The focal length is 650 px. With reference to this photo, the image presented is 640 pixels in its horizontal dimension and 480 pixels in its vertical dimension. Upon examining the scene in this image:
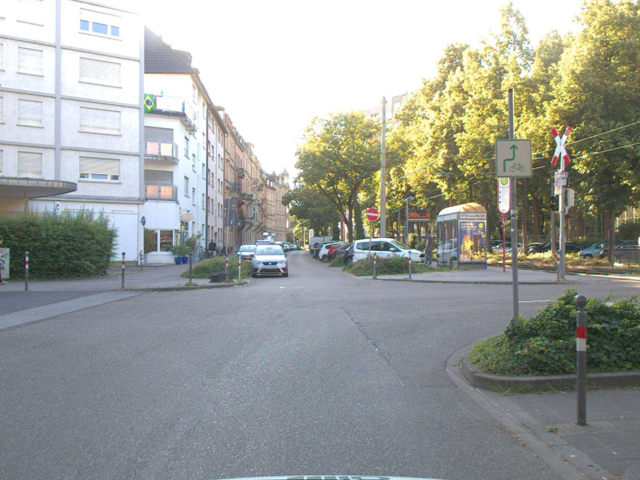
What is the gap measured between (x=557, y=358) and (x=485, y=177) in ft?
154

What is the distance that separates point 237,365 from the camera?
7.67 m

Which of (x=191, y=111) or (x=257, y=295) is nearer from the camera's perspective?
(x=257, y=295)

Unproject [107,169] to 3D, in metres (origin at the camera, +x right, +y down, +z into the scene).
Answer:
(-13.45, -4.25, 40.44)

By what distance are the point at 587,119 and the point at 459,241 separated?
10.8 metres

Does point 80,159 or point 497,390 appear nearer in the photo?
point 497,390

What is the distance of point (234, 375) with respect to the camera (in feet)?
23.4

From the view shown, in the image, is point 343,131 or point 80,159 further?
point 343,131

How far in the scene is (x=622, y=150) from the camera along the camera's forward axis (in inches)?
1328

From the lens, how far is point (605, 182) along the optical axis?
1451 inches

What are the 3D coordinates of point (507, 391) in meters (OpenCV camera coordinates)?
(1.91, 1.46, 6.62)

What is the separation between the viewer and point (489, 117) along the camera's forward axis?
46864 millimetres

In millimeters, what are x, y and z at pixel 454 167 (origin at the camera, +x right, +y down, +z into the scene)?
(11193, -5776, 54158)

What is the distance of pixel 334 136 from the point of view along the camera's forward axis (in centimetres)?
5090

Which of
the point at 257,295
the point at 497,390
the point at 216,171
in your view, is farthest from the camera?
the point at 216,171

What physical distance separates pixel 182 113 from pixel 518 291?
114 feet

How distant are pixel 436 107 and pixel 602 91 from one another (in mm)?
27437

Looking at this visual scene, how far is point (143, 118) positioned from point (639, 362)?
38773 millimetres

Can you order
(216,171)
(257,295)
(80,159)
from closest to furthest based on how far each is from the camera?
(257,295) < (80,159) < (216,171)

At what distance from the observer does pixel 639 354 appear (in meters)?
6.93

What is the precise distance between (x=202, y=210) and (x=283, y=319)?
162ft

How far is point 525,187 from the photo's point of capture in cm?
4849

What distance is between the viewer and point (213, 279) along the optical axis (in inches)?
915
